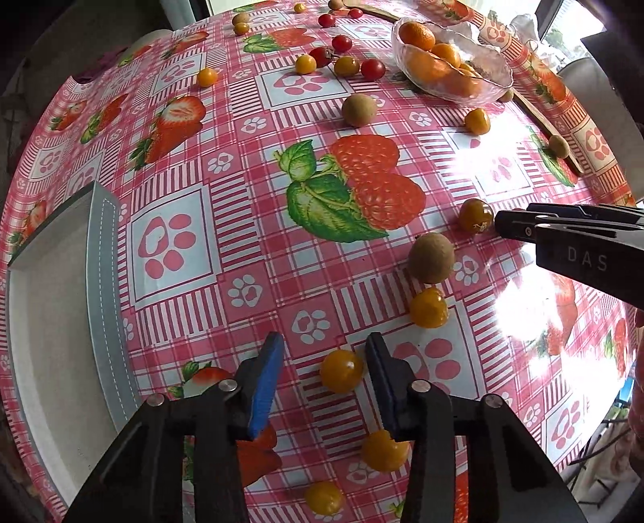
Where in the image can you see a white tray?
(48, 322)

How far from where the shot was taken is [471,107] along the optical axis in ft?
0.555

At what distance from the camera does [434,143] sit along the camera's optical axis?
15.5cm

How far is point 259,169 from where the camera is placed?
0.149 metres

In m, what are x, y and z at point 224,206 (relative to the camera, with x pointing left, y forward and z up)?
(0.063, 0.143, 0.043)

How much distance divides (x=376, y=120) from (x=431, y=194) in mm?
72

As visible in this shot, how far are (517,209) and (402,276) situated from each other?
11.8 centimetres

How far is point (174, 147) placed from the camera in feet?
0.509

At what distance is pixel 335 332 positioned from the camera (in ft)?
0.418

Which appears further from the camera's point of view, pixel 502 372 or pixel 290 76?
pixel 290 76

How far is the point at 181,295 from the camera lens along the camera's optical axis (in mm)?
131

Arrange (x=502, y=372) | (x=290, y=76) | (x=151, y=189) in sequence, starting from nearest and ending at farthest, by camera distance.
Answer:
1. (x=502, y=372)
2. (x=151, y=189)
3. (x=290, y=76)

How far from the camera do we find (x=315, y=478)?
10.8 cm

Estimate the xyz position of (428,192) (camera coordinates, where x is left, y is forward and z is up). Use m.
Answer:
(-0.067, 0.145, 0.053)

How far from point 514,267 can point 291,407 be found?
6.63 inches

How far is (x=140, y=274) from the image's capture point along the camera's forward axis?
133 mm

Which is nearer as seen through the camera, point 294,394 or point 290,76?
point 294,394

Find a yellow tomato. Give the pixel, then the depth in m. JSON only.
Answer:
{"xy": [341, 370], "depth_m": 0.110}

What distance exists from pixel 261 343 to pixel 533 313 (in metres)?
0.181
